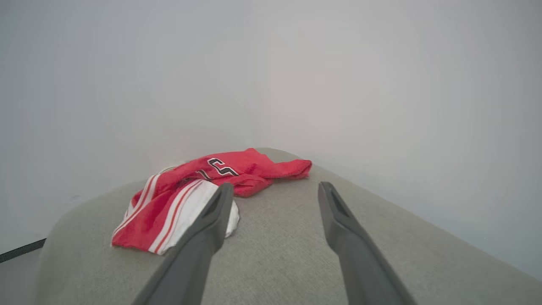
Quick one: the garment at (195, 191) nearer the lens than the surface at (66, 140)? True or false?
true
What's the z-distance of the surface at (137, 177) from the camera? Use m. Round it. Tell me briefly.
From the lens, the surface at (137, 177) is about 0.89 m away.
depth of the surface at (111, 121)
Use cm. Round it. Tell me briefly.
Looking through the camera, the surface at (111, 121) is about 78 cm away.
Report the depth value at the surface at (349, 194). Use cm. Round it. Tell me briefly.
The estimated depth of the surface at (349, 194) from the camera is 39 cm.
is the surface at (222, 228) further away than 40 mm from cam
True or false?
true
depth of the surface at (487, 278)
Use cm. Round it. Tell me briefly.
In camera coordinates, the surface at (487, 278) has a depth of 23 cm.
